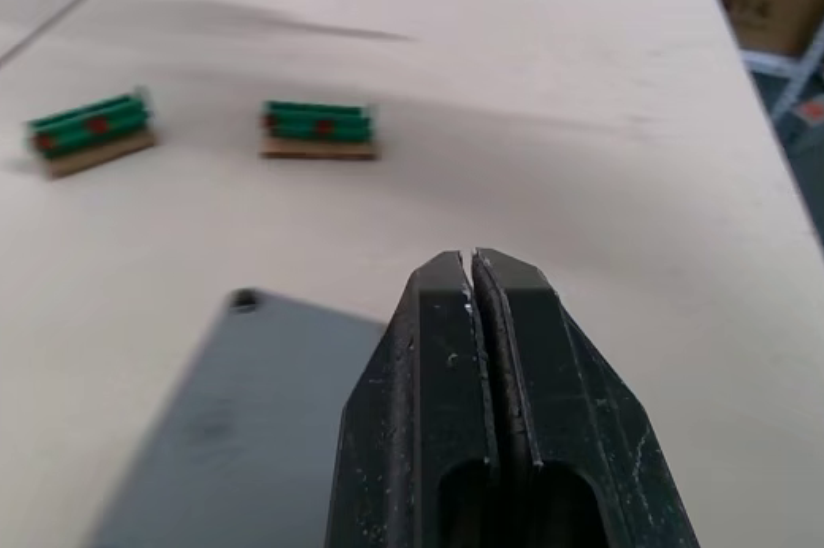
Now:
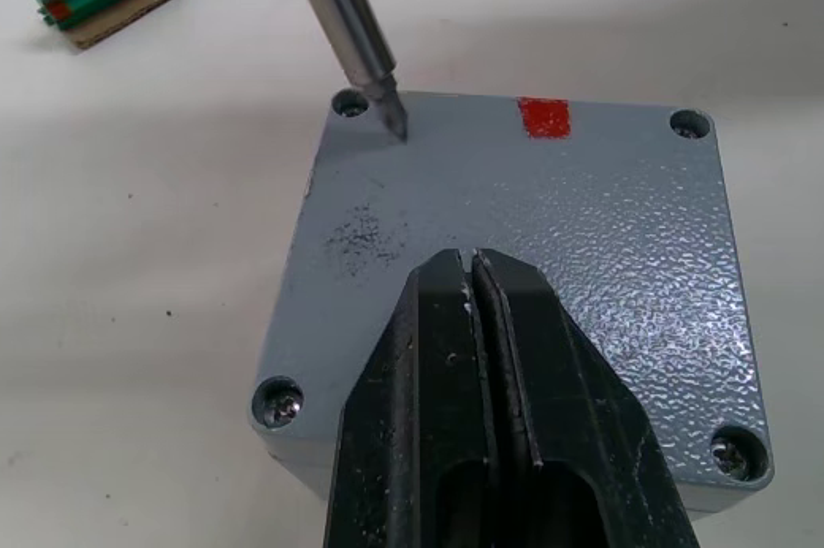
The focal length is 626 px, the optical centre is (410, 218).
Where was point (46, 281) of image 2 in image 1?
out of view
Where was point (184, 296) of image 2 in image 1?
[73, 433]
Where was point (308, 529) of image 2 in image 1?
out of view
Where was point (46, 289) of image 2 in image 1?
out of view
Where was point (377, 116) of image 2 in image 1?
[262, 320]
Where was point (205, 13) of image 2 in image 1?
[173, 167]
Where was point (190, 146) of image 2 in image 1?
[123, 288]
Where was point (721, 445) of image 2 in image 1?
out of view
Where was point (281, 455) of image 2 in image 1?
out of view
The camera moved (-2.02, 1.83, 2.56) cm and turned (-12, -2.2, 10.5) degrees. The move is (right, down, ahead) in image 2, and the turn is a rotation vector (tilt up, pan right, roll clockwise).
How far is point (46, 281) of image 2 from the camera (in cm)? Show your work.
In image 1: out of view, so can't triangulate
Estimated depth ≈ 17.0 cm
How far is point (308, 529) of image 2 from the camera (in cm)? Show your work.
In image 1: out of view, so can't triangulate
Estimated depth ≈ 13.3 cm
